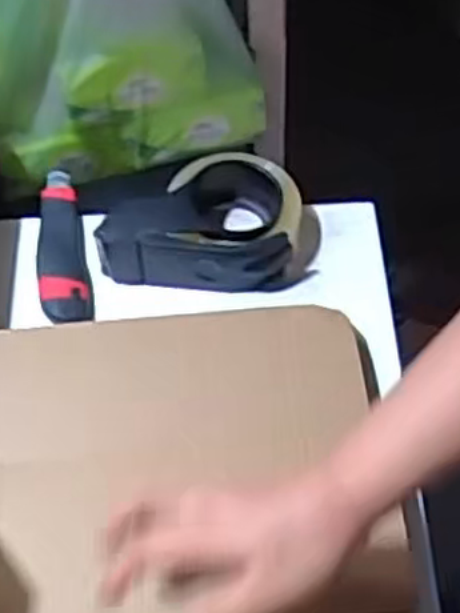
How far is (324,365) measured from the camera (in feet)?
2.097

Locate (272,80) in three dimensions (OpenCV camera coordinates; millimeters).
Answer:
(44, -235, 920)

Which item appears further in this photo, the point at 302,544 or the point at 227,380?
the point at 227,380

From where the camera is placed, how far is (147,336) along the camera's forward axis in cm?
67.8

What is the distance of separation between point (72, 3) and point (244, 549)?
48.4 centimetres

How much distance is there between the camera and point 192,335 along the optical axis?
0.678 meters

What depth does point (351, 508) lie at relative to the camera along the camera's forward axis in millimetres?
455

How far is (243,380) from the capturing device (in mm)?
644

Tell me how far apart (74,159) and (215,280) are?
200mm

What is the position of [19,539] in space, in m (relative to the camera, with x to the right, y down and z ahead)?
(-0.136, 0.150, 0.596)

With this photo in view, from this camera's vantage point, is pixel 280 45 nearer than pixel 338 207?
No

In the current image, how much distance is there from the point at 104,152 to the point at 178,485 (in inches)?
14.31

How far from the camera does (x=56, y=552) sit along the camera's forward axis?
1.935 feet

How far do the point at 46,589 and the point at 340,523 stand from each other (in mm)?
223

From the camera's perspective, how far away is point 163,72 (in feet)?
2.657

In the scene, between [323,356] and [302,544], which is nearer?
[302,544]

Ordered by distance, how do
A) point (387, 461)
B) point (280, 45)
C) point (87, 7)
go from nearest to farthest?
point (387, 461)
point (87, 7)
point (280, 45)

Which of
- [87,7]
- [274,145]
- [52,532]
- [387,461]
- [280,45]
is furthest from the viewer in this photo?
[274,145]

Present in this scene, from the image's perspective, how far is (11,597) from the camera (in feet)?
1.890

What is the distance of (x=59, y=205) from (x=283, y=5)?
0.288 meters

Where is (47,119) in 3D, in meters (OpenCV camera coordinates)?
(-0.164, -0.169, 0.803)

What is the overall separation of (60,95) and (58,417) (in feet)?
0.996

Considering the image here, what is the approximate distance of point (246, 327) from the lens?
2.229 ft
